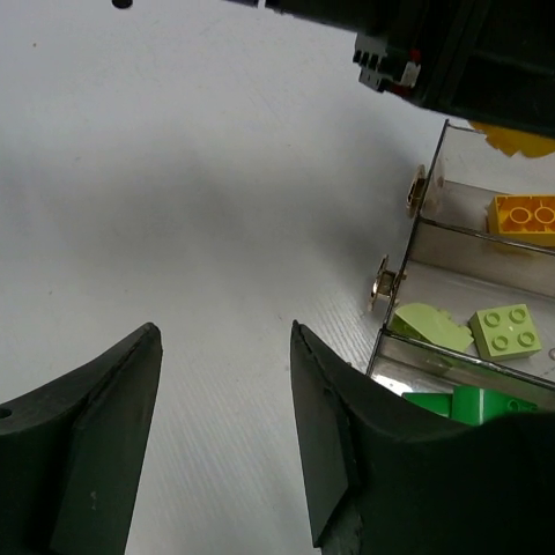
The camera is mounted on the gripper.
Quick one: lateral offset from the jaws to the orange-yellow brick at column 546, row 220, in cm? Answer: Maybe 22.1 cm right.
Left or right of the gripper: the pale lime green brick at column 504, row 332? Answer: Right, that's it.
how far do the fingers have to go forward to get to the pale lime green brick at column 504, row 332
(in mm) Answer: Something like 80 mm.
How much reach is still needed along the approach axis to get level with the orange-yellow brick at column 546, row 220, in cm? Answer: Around 15.8 cm forward.
